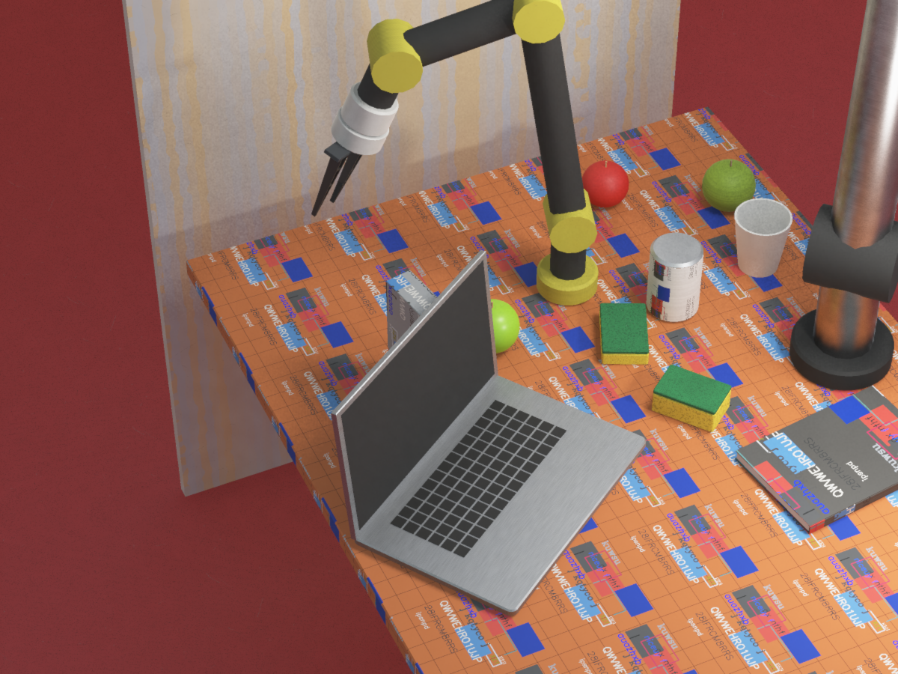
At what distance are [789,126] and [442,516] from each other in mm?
1861

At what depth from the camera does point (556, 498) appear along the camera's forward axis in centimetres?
302.1

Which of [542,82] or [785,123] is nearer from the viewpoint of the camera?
[542,82]

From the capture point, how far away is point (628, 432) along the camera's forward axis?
3.108 meters

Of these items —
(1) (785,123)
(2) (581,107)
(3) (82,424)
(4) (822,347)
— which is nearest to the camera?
(4) (822,347)

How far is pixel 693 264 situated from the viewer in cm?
321.1

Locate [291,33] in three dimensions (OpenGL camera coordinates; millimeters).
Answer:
(-227, 438, -3360)

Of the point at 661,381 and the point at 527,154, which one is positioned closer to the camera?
the point at 661,381

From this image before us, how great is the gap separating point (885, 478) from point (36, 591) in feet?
4.707

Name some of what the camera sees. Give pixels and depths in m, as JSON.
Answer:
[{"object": "cup", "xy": [761, 235], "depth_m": 3.280}]

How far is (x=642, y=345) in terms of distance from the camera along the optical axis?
3209 mm

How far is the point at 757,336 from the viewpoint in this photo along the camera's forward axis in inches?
128.34

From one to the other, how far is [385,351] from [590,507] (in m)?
0.409

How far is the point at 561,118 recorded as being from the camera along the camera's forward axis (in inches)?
121.90

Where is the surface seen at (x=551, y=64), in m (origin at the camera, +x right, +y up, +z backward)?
(0.134, 0.355, -3.032)

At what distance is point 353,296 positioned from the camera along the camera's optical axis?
3.324 meters

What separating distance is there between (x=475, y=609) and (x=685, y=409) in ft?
1.415

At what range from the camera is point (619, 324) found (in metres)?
3.240
